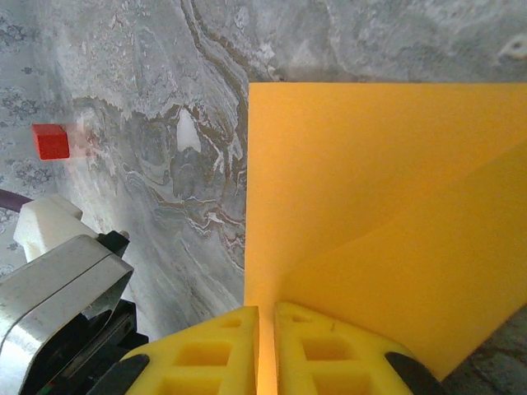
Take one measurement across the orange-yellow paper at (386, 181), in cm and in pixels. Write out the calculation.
Physical size ≈ 5.2 cm
Edge pixels: (386, 84), (386, 336)
Size in the image = 336 - 84 = 252 px
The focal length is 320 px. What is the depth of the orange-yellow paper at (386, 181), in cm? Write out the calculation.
Depth = focal length · physical size / size in the image = 320 · 5.2 / 252 = 6.6 cm
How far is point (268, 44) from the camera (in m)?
0.086
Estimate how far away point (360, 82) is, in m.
0.067
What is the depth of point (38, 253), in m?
0.121
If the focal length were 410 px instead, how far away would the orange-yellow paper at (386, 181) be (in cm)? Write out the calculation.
Depth = focal length · physical size / size in the image = 410 · 5.2 / 252 = 8.5 cm
